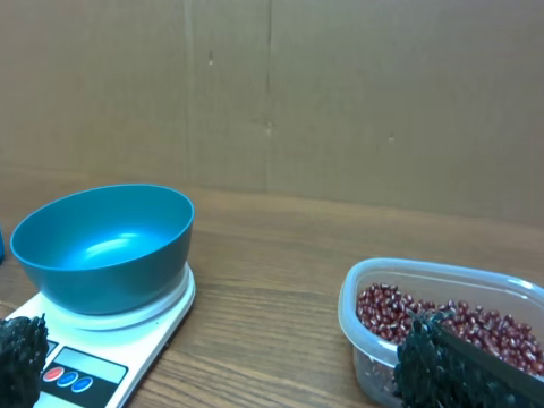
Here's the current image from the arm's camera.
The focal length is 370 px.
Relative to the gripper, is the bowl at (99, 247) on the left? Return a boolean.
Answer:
True
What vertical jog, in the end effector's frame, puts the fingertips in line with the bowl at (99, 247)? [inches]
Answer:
down: 5.9
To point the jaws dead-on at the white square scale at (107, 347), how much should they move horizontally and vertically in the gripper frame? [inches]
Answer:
left: 4.1, down: 6.7
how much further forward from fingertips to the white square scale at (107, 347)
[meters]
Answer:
0.160
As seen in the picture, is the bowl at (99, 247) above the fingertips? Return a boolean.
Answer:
True
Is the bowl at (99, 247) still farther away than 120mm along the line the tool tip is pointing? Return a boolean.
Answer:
True
